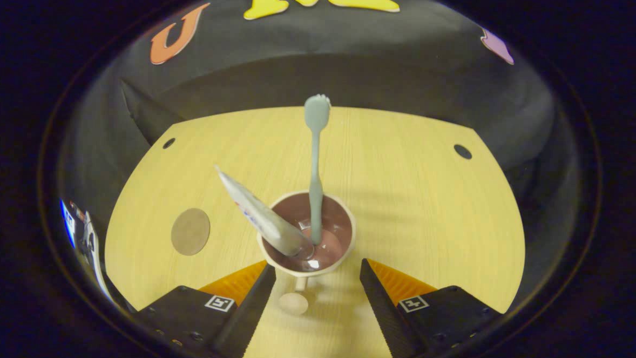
> From the camera's viewpoint, is the spot at (331, 59) closer in than the spot at (365, 198)?
Options: No | Yes
No
> How much is the distance from the spot at (365, 198) to the spot at (331, 59)?
Options: 107.7 cm | 60.0 cm | 33.4 cm | 18.6 cm
33.4 cm
> Determine whether the spot at (333, 160) or the spot at (446, 281) is closer to the camera.
Options: the spot at (446, 281) | the spot at (333, 160)
the spot at (446, 281)
